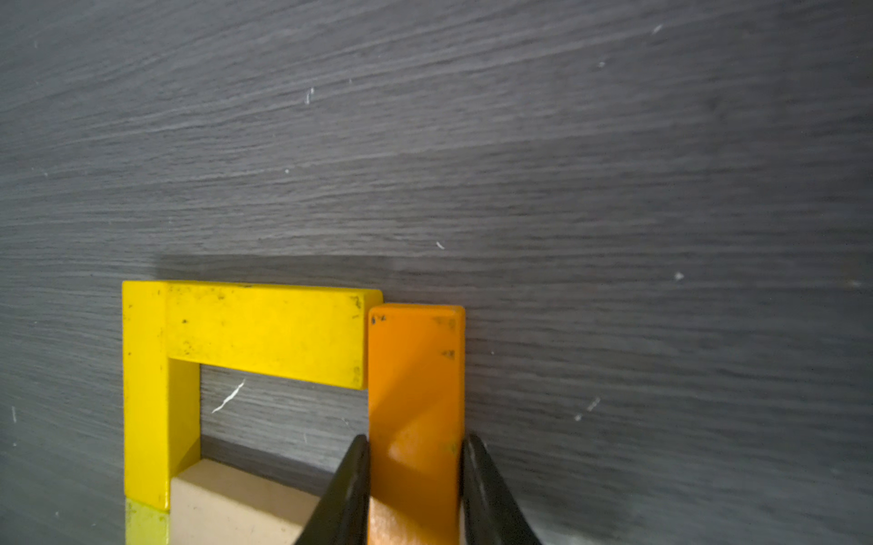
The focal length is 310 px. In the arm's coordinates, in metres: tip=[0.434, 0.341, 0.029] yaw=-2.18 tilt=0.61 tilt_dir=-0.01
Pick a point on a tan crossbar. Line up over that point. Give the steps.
Tan crossbar: pixel (227, 501)
Where the gripper would land: (424, 448)
Offset right in the image ≈ -0.078 m
Offset up in the image ≈ -0.031 m
Image right, in the arm's axes = (cos(yaw), sin(yaw)) = (cos(-2.18), sin(-2.18)) = (-0.572, -0.820)
Image up, in the arm's axes = (-sin(yaw), cos(yaw)) = (0.820, -0.572)
Move = offset right × image right + offset up × image up = -0.078 × (-0.572, -0.820) + (-0.031) × (0.820, -0.572) = (0.019, 0.082) m
Target = tip + move = (0.434, 0.341) + (0.019, 0.082) = (0.453, 0.423) m
Length of the move = √(0.019² + 0.082²) = 0.084 m
Lined up to begin with (within 0.02 m)? 0.084 ≥ 0.02, so no
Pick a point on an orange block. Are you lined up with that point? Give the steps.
Orange block: pixel (415, 378)
Where the gripper would land: (424, 448)
Offset right in the image ≈ 0.001 m
Offset up in the image ≈ 0.023 m
Image right, in the arm's axes = (cos(yaw), sin(yaw)) = (cos(-2.18), sin(-2.18)) = (-0.572, -0.820)
Image up, in the arm's axes = (-sin(yaw), cos(yaw)) = (0.820, -0.572)
Move = offset right × image right + offset up × image up = 0.001 × (-0.572, -0.820) + 0.023 × (0.820, -0.572) = (0.018, -0.014) m
Target = tip + move = (0.434, 0.341) + (0.018, -0.014) = (0.452, 0.327) m
Length of the move = √(0.018² + (-0.014)²) = 0.023 m
Lined up (within 0.02 m)? 0.023 ≥ 0.02, so no
